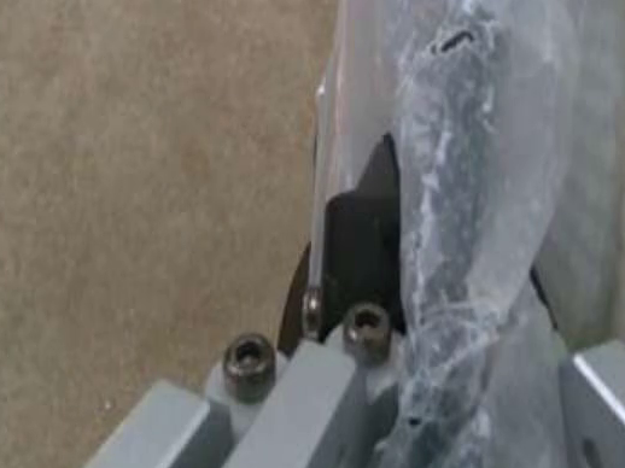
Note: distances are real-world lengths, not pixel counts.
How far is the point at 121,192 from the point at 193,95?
86 millimetres

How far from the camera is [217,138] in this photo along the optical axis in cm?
48.7

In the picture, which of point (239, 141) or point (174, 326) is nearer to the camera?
point (174, 326)

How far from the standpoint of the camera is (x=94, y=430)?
407 millimetres

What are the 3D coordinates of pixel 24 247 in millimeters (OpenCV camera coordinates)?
(-210, 7, 446)

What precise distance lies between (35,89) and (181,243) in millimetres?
162

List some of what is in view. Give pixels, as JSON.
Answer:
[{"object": "bag", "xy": [469, 232]}]

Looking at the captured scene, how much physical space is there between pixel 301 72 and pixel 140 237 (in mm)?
171

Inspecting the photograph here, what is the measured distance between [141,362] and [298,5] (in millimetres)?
274

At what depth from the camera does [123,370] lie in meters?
0.42

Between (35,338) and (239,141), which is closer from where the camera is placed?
(35,338)

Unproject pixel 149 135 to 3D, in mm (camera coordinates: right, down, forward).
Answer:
(-132, -60, 484)

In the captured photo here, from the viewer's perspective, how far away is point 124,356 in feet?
1.39

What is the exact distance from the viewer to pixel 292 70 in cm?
51.4

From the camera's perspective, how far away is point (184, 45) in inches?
20.29

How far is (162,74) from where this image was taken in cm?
50.4

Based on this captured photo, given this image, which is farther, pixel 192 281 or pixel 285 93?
pixel 285 93

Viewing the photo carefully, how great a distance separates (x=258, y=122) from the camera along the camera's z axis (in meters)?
0.49
